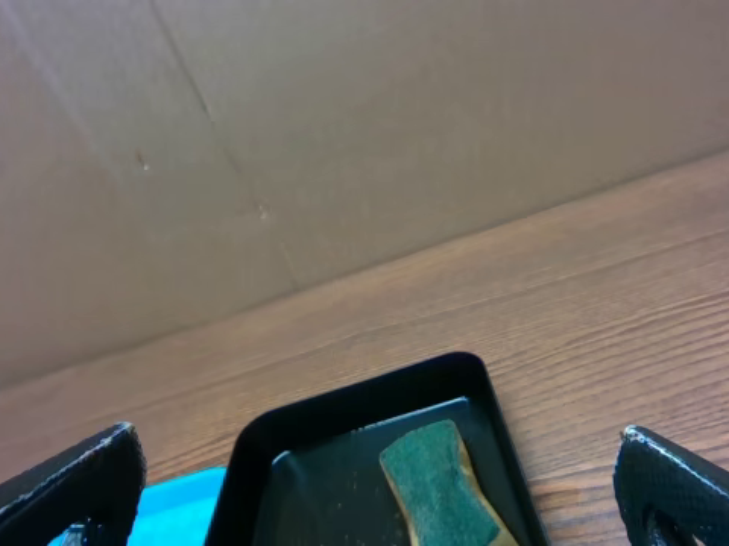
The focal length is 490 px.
the cardboard wall at (353,138) vs pixel (301,457), which is further away Answer: The cardboard wall at (353,138) sits farther back.
How far is pixel (706,419) from the cardboard wall at (353,138)? Answer: They're about 43.4 centimeters apart.
What's the distance from my viewpoint to pixel (542,507)? Answer: The camera is 27.0 centimeters from pixel (542,507).
